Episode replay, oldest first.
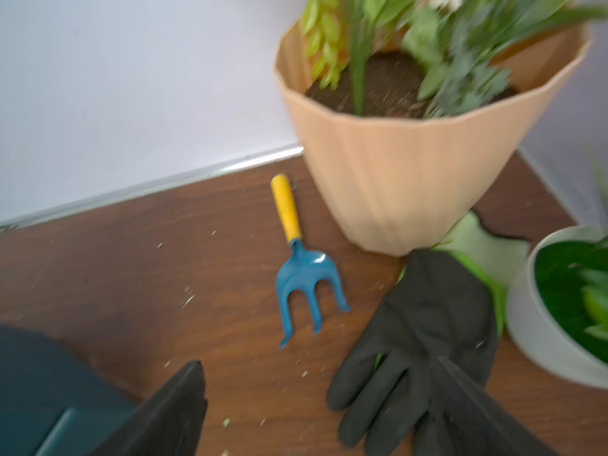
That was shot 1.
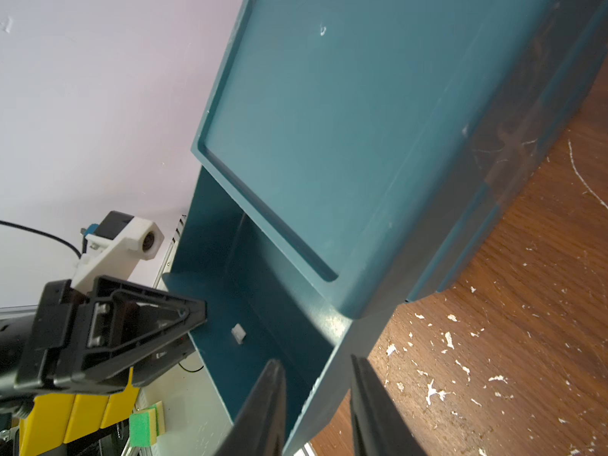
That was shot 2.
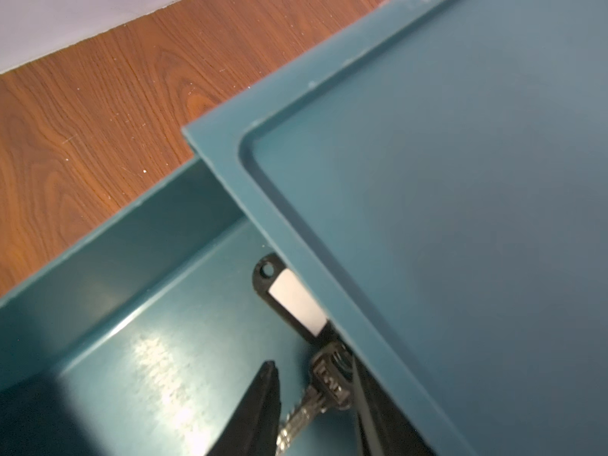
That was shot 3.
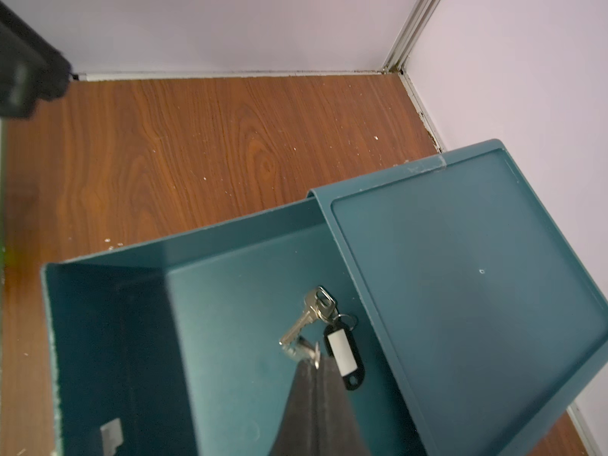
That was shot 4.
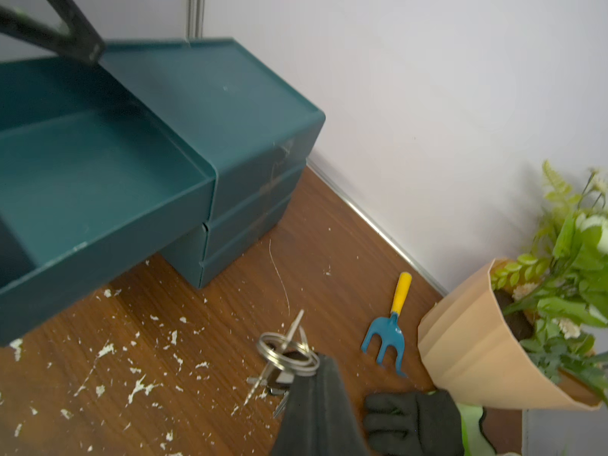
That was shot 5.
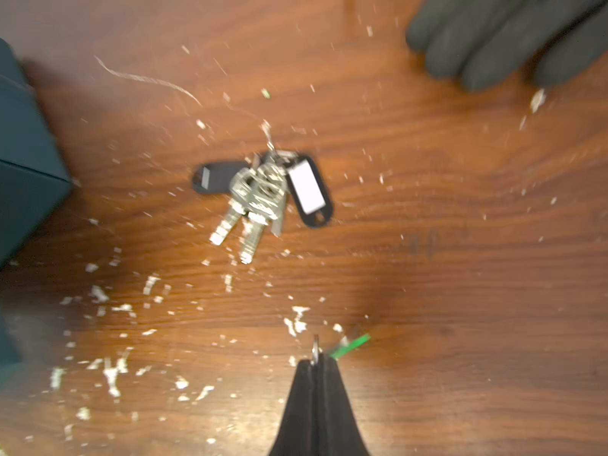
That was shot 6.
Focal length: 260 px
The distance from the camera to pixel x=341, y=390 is 7 cm.
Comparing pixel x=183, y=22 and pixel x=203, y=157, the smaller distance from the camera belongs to pixel x=203, y=157.
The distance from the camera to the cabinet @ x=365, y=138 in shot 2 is 11 cm.
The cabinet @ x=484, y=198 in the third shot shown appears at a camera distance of 9 cm.
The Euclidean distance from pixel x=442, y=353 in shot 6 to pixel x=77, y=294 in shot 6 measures 27 cm.
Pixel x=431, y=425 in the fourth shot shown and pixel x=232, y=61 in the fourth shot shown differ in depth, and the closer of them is pixel x=431, y=425 in the fourth shot shown.
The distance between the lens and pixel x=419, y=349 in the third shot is 7 cm.
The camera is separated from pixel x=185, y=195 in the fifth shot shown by 21 cm.
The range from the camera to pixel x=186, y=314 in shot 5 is 37 cm.
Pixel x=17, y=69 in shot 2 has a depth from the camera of 40 cm.
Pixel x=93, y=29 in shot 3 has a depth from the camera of 34 cm.
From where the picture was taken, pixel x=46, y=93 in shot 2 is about 43 cm away.
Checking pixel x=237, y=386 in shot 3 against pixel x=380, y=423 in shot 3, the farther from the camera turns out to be pixel x=237, y=386 in shot 3.
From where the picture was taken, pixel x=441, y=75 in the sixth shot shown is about 16 cm away.
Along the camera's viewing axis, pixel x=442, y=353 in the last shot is 14 cm out.
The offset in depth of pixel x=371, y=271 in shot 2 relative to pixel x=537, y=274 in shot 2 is -13 cm.
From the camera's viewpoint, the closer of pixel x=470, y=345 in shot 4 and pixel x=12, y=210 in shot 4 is pixel x=470, y=345 in shot 4.
